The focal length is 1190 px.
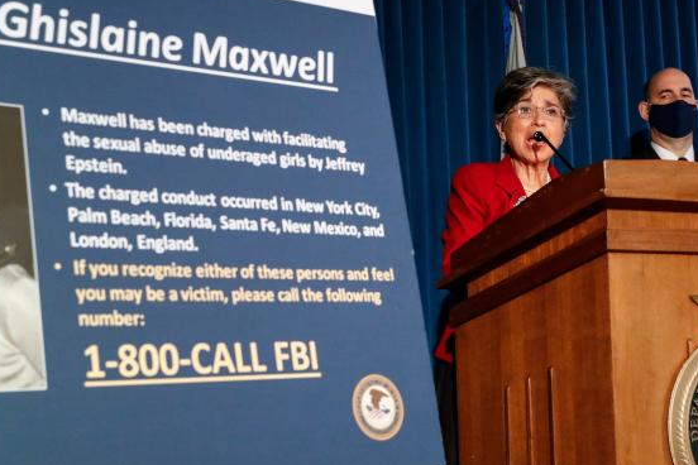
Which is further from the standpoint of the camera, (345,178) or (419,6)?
(419,6)

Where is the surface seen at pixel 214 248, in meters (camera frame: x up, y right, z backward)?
(-0.02, -0.21, -1.84)

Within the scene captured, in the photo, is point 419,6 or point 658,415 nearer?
point 658,415

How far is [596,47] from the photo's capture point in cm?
535

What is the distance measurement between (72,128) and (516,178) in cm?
165

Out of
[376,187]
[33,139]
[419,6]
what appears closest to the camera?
[33,139]

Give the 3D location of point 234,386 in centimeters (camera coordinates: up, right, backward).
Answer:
(-23, -17, -179)

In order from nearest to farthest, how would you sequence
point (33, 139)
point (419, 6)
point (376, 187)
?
point (33, 139) → point (376, 187) → point (419, 6)

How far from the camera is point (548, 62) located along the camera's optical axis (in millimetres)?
5245

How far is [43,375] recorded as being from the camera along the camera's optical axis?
5.36 feet

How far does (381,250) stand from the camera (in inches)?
80.2

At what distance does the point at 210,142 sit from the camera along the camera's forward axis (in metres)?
1.90

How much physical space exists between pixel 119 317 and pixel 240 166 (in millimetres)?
340

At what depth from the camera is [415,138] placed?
483 cm

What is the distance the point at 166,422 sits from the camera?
5.62ft

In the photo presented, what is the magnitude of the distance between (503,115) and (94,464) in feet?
6.77

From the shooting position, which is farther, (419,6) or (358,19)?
(419,6)

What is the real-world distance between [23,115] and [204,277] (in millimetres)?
355

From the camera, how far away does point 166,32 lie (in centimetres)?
192

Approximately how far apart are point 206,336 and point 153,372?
10cm

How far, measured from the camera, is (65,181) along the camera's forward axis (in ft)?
5.69

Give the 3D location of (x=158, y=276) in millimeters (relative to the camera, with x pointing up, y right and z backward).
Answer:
(-64, -281, -1770)

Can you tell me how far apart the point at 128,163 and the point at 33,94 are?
0.17 m
